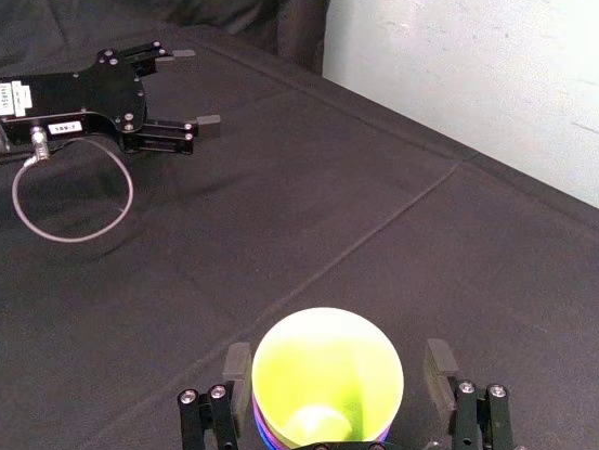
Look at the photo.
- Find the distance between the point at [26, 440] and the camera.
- about 0.262 meters
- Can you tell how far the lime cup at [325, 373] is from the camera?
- about 0.199 meters
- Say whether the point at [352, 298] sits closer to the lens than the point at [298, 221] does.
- yes
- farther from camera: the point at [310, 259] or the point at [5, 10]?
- the point at [5, 10]
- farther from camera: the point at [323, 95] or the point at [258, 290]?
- the point at [323, 95]
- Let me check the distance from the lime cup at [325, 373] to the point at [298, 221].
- about 0.220 meters
